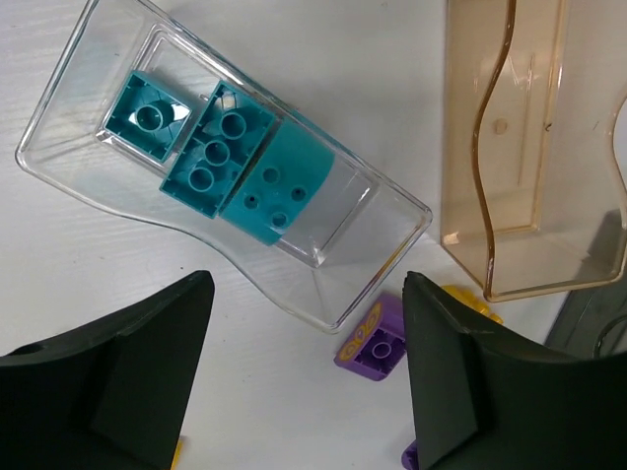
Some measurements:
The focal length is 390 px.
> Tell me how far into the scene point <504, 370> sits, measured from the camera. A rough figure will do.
~60 mm
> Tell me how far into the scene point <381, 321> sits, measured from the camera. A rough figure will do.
~251 mm
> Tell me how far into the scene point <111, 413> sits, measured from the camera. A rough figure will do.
~81 mm
